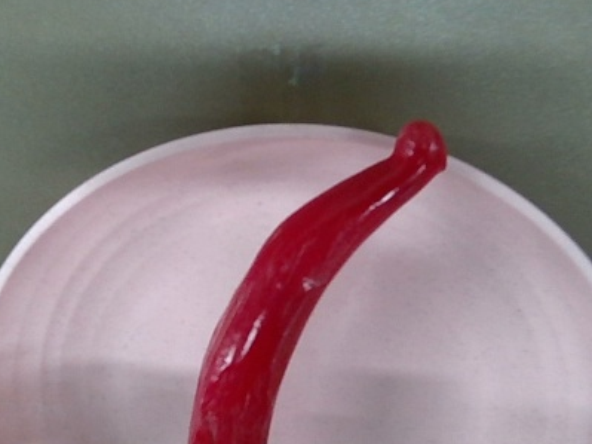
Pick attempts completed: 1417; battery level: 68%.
Q: Is the distance from the camera to the spot at [417, 186] greater than the distance to the spot at [287, 161]? Write 1 for yes and 0 for no.
A: 0
Q: Given the spot at [414, 141] and the spot at [258, 12], return the one farther from the camera. Reply in plain English.
A: the spot at [258, 12]
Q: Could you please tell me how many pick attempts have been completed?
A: 1417 pick attempts
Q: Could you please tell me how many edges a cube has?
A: Twelve edges
Q: What's the range from the camera to the plate @ [85, 357], in cm? No need to be exact. Reply in plain English.
A: It's about 18 cm away.
Q: Give the depth of the red chili @ [282, 297] relative to the camera. Measure in cm. No need to be exact. Reply in plain English.
A: 12 cm from the camera.
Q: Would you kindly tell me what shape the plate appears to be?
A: Round
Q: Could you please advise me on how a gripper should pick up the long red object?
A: Please grip it gently around its middle, as its glossy surface may be slippery.
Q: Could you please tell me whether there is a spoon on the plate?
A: No, there is no spoon on the plate.
